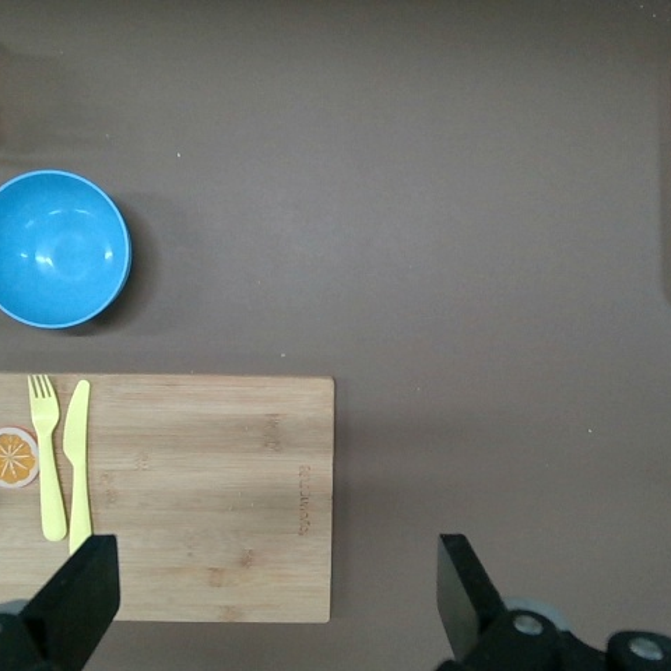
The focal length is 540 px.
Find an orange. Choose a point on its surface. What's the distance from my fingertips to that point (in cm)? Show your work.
Where the fingertips would meet: pixel (279, 546), depth ≈ 16.4 cm
Orange: pixel (9, 453), depth ≈ 50.1 cm
Forward = object depth − fingertip depth = 50.1 − 16.4 = 33.7 cm
Right of the fingertips ≈ -27.3 cm
Down from the fingertips ≈ 4.2 cm
Straight-line distance = √(forward² + right² + down²) = √(33.7² + (-27.3)² + 4.2²) = 43.6 cm
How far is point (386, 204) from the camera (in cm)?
51.5
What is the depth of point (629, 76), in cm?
51.4
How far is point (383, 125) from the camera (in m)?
0.51
